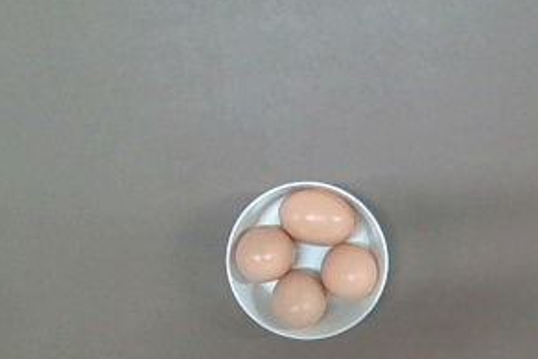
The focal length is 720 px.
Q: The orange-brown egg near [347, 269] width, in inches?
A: approximately 1.7 inches
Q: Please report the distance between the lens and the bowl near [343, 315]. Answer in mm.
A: approximately 540 millimetres
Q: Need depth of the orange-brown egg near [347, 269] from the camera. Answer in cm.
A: approximately 52.5 centimetres
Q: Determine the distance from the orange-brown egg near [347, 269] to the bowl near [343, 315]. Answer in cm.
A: approximately 3.9 centimetres
